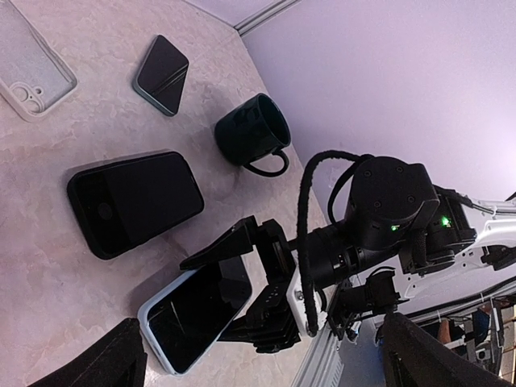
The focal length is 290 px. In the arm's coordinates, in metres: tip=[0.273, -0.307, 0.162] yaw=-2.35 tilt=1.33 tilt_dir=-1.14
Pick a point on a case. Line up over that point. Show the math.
Case: at (36, 78)
Where the gripper would land: (90, 343)
Gap right in the picture ≈ -0.137 m
Gap up in the picture ≈ 0.182 m
Picture right, in the arm's axes = (cos(yaw), sin(yaw)) = (cos(-2.35), sin(-2.35)) = (-0.703, -0.711)
Picture up, in the arm's axes = (-sin(yaw), cos(yaw)) = (0.711, -0.703)
Move = gap right · picture right + gap up · picture up = -0.137 · (-0.703, -0.711) + 0.182 · (0.711, -0.703) = (0.226, -0.031) m
Target = tip + move = (0.273, -0.307) + (0.226, -0.031) = (0.499, -0.338) m
Distance to move = √(0.226² + (-0.031)²) = 0.228 m
Lined up before the move (within 0.02 m)? 0.228 ≥ 0.02, so no
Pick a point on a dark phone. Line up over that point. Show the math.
Dark phone: at (126, 201)
Where the gripper would land: (90, 343)
Gap right in the picture ≈ -0.003 m
Gap up in the picture ≈ 0.123 m
Picture right, in the arm's axes = (cos(yaw), sin(yaw)) = (cos(-2.35), sin(-2.35)) = (-0.703, -0.711)
Picture up, in the arm's axes = (-sin(yaw), cos(yaw)) = (0.711, -0.703)
Move = gap right · picture right + gap up · picture up = -0.003 · (-0.703, -0.711) + 0.123 · (0.711, -0.703) = (0.090, -0.084) m
Target = tip + move = (0.273, -0.307) + (0.090, -0.084) = (0.363, -0.391) m
Distance to move = √(0.090² + (-0.084)²) = 0.123 m
Lined up before the move (within 0.02 m)? 0.123 ≥ 0.02, so no
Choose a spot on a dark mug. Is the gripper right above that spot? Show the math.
Dark mug: at (253, 132)
Where the gripper would land: (90, 343)
Gap right in the picture ≈ 0.111 m
Gap up in the picture ≈ 0.287 m
Picture right, in the arm's axes = (cos(yaw), sin(yaw)) = (cos(-2.35), sin(-2.35)) = (-0.703, -0.711)
Picture up, in the arm's axes = (-sin(yaw), cos(yaw)) = (0.711, -0.703)
Move = gap right · picture right + gap up · picture up = 0.111 · (-0.703, -0.711) + 0.287 · (0.711, -0.703) = (0.126, -0.281) m
Target = tip + move = (0.273, -0.307) + (0.126, -0.281) = (0.399, -0.588) m
Distance to move = √(0.126² + (-0.281)²) = 0.308 m
Lined up (within 0.02 m)? 0.308 ≥ 0.02, so no
